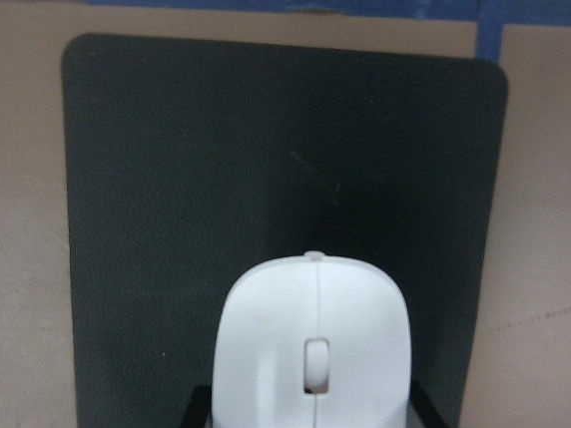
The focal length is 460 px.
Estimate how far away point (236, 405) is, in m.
0.132
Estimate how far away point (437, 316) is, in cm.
19.1
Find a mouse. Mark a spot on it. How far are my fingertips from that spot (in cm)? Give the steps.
Where the fingertips would meet: pixel (305, 407), depth ~ 16.0 cm
Mouse: pixel (311, 363), depth ~ 13.0 cm
Ahead = object depth - fingertip depth = 13.0 - 16.0 = -3.0 cm
Right of the fingertips ~ 0.0 cm
Down from the fingertips ~ -2.3 cm
Total distance = sqrt(ahead**2 + right**2 + down**2) = sqrt((-3.0)**2 + 0.0**2 + (-2.3)**2) = 3.8 cm
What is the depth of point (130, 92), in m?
0.164
